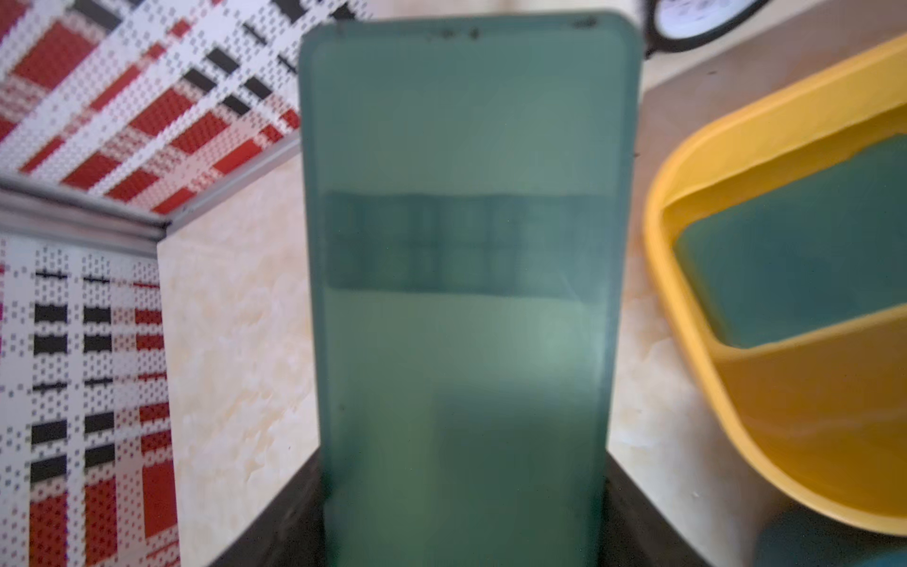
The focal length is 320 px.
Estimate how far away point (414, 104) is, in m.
0.065
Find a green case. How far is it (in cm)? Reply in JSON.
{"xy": [470, 121], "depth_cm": 6.5}
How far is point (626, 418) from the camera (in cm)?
19.9
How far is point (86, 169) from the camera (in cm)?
32.9
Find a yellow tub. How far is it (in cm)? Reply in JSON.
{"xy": [808, 398], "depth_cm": 16.7}
